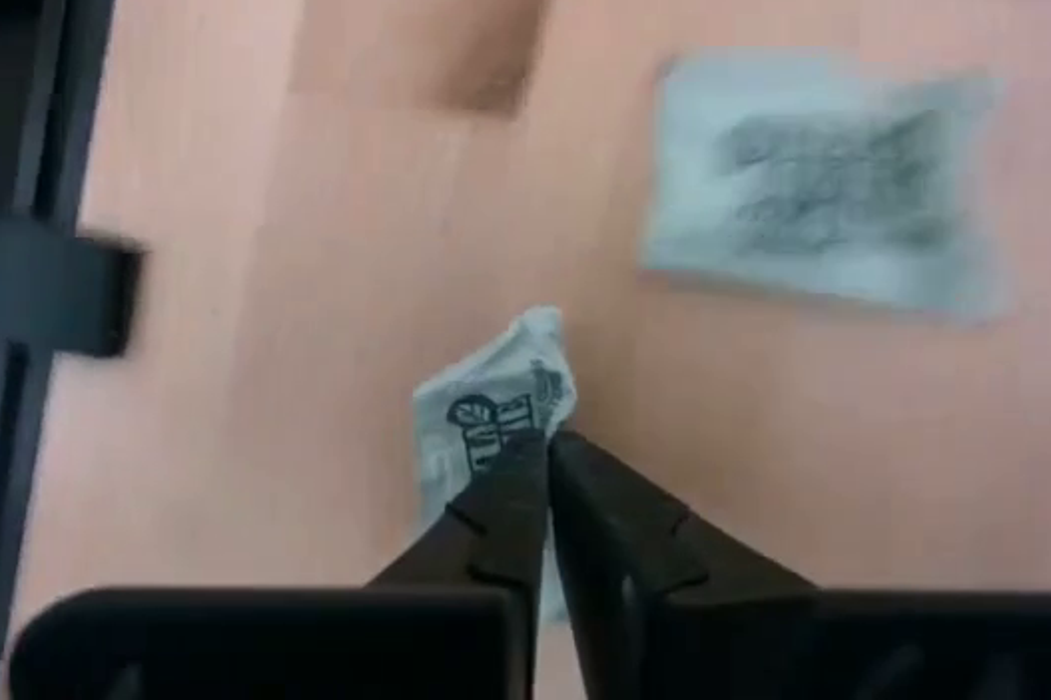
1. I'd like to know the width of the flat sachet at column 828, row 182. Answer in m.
0.048 m
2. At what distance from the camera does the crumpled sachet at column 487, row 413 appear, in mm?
114 mm
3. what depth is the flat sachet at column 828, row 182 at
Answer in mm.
98 mm
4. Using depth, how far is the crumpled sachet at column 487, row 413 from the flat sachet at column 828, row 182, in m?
0.066 m
